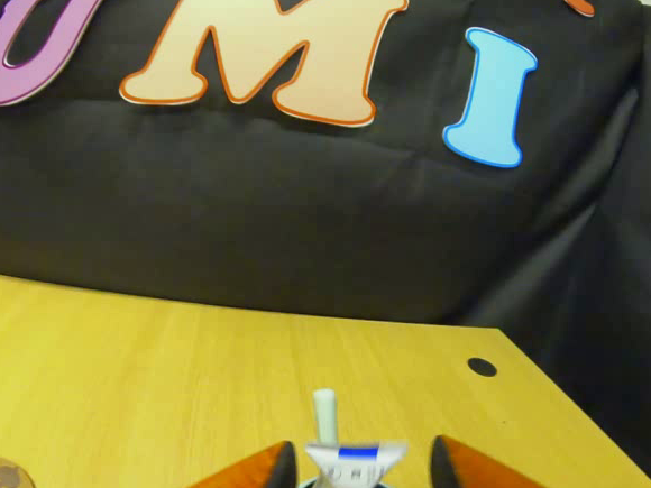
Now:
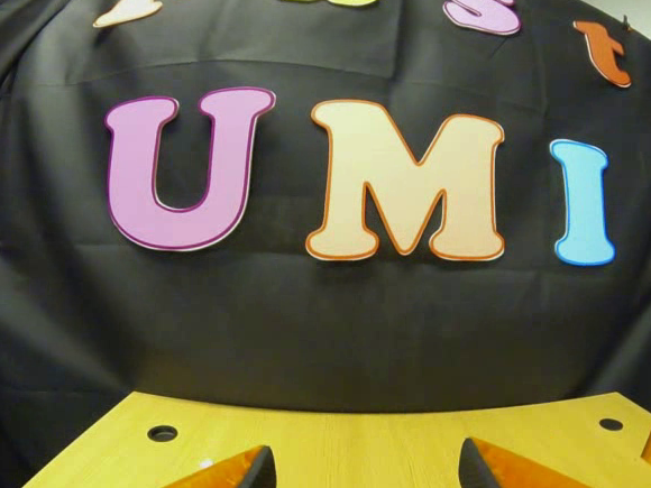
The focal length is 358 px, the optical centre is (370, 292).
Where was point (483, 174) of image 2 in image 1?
[365, 35]
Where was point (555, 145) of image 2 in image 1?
[473, 31]
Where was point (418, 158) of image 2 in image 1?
[284, 9]
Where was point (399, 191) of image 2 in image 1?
[248, 37]
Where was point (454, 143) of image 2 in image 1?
[337, 0]
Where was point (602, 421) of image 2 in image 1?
[471, 360]
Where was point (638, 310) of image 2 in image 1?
[538, 237]
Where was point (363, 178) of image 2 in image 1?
[208, 22]
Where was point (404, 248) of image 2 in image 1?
[238, 96]
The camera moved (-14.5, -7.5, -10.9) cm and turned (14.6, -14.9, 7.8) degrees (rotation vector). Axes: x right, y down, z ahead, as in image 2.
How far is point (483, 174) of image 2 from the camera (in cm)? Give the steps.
Match in image 1: (365, 35)
Lens distortion: too large to triangulate
Estimated depth ≈ 59.0 cm
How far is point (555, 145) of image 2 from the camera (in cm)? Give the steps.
Match in image 1: (473, 31)
Lens distortion: too large to triangulate
Estimated depth ≈ 59.9 cm
